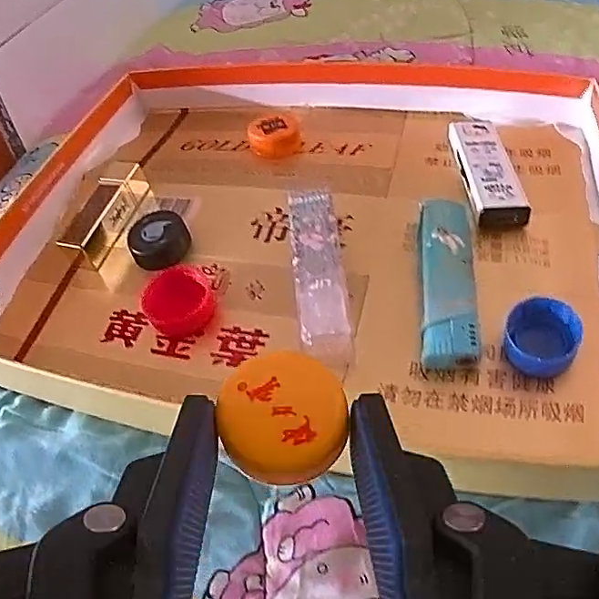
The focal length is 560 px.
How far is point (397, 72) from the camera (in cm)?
31.0
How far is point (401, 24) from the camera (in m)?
0.426
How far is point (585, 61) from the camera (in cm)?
35.3
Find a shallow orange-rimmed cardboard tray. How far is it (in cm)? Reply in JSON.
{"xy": [66, 339], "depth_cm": 24.5}
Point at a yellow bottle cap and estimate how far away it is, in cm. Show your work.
Pixel: (284, 409)
Edge pixels: (281, 350), (281, 484)
Span in pixels = 484 - 350 = 134 px
Actual span ~ 3.0 cm
Depth = focal length * actual span / span in pixels = 560 * 3.0 / 134 = 12.5 cm
